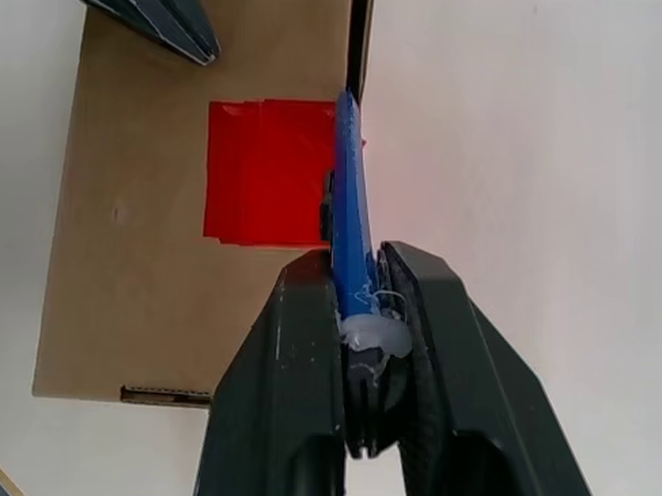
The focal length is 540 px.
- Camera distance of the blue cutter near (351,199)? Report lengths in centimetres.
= 9.6
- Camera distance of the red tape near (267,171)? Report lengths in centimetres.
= 14.8
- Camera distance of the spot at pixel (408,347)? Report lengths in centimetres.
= 7.0
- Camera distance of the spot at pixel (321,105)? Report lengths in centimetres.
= 15.0
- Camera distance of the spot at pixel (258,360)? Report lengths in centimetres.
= 6.6
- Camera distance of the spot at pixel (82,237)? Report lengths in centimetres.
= 14.4
